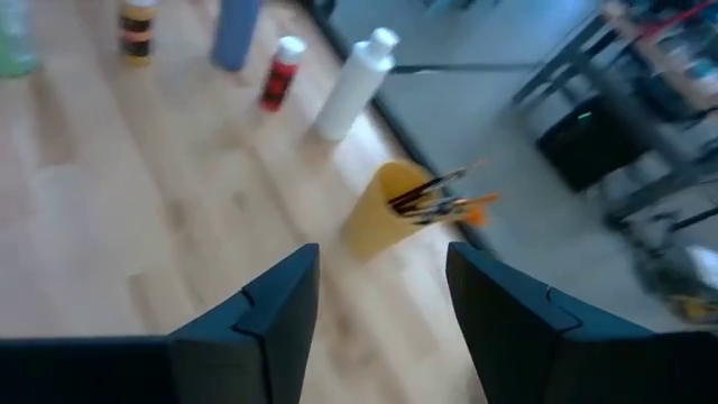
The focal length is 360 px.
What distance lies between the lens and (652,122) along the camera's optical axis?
2223mm

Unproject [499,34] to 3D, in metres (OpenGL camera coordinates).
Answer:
(1.367, 1.563, -3.463)

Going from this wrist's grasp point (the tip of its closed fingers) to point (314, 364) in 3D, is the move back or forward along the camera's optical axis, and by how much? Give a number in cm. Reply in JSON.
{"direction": "forward", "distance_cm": 23.9}

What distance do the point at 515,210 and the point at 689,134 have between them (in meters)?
1.795

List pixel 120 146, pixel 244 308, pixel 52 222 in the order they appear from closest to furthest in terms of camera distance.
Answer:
pixel 244 308 < pixel 52 222 < pixel 120 146

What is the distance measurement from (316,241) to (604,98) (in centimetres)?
259.6

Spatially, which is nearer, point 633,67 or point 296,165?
point 296,165

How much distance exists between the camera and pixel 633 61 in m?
2.796

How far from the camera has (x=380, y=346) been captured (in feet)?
1.272

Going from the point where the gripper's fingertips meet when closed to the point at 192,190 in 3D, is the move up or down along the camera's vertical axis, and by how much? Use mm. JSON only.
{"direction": "up", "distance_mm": 27}

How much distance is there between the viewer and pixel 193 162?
0.404 metres

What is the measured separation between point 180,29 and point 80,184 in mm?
275

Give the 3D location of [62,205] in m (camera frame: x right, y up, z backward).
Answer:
(-0.263, -0.007, -0.322)

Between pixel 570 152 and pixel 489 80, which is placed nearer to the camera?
pixel 570 152

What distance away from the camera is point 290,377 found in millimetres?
76

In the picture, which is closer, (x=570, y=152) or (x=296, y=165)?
(x=296, y=165)

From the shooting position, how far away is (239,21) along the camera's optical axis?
450mm

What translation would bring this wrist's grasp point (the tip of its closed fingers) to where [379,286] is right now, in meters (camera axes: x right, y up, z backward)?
(0.016, -0.085, -0.317)

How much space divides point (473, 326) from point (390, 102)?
83.31 inches

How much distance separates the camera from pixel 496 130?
97.69 inches

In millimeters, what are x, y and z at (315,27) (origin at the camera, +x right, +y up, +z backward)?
(-74, 307, -656)

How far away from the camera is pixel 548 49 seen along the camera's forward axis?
3.788m

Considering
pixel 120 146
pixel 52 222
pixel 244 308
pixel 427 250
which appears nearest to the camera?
pixel 244 308

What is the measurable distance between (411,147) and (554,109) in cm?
307.0

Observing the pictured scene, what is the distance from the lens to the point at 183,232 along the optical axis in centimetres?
35.8

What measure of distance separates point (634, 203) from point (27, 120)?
313.7 centimetres

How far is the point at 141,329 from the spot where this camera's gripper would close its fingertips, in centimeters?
28.4
